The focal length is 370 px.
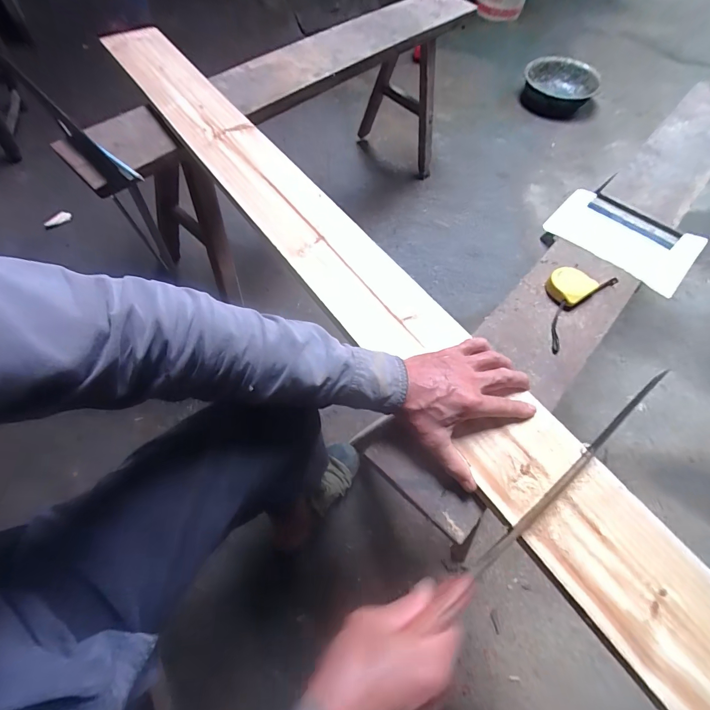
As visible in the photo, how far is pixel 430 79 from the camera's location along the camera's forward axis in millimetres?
1181

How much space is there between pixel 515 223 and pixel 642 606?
1.191m

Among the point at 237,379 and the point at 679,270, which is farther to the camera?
the point at 679,270

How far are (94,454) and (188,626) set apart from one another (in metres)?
0.419

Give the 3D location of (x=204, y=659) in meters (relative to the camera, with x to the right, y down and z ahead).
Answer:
(-0.271, 0.540, 0.680)

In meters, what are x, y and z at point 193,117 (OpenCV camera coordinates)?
(-0.302, -0.444, 0.653)

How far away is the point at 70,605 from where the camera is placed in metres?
0.347

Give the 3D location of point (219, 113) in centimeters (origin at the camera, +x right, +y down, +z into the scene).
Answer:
(-25.2, -44.8, 65.1)

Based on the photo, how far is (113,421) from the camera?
2.802ft

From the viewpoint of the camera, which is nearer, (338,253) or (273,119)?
(338,253)

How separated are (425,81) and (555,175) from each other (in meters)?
0.628

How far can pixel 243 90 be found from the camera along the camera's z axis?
0.797 m

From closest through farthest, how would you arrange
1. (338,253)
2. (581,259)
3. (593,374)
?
(338,253) → (581,259) → (593,374)

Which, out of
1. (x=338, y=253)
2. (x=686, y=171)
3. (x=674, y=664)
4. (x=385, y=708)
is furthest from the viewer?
(x=686, y=171)

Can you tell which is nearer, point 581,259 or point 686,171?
point 581,259

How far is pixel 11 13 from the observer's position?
5.005ft

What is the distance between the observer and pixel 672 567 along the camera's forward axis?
1.248 feet

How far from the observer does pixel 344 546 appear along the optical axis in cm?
80.3

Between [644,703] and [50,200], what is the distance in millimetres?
2077

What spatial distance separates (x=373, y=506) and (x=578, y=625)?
426 millimetres

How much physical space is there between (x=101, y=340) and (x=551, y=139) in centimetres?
189.1

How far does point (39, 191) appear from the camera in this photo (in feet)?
4.093

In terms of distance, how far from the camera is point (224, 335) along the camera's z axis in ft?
1.009
